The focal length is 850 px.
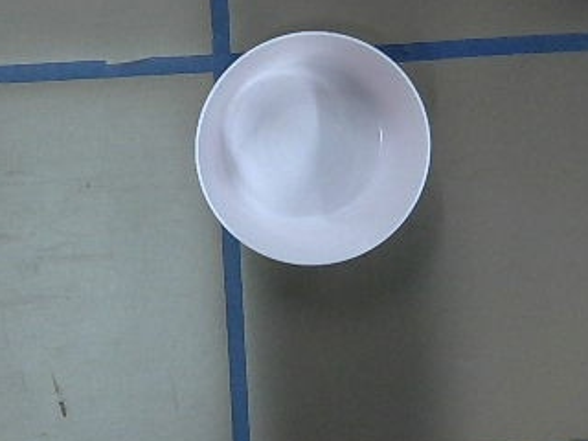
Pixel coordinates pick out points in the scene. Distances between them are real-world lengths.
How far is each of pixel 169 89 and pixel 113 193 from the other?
6.7 cm

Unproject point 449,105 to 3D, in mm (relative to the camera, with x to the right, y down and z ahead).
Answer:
(86, -64, 477)

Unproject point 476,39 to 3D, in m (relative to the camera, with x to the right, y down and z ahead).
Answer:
(0.100, -0.100, 0.471)

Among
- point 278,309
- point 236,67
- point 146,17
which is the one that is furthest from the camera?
point 278,309

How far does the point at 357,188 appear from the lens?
477mm

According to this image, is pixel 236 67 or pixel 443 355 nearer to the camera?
pixel 236 67

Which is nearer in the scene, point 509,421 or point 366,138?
point 366,138

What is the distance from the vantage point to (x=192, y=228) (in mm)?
479

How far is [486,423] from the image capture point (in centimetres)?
51.5

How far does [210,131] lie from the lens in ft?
1.450

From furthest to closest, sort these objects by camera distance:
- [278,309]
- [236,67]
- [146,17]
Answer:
1. [278,309]
2. [146,17]
3. [236,67]

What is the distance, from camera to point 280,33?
46.2 centimetres

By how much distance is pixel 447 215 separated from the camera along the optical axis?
1.604 feet

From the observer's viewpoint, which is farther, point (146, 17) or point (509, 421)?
point (509, 421)

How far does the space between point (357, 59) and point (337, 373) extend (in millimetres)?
183

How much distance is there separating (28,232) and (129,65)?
110 mm

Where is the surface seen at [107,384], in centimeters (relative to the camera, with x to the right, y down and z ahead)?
(-10.8, 9.5, 49.3)

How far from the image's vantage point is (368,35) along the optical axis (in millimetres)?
465

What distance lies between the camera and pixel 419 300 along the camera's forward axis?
0.497m

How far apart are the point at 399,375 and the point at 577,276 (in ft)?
0.381

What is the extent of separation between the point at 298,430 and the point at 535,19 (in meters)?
0.269

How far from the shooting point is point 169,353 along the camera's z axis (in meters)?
0.492

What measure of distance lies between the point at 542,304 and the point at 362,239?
124mm
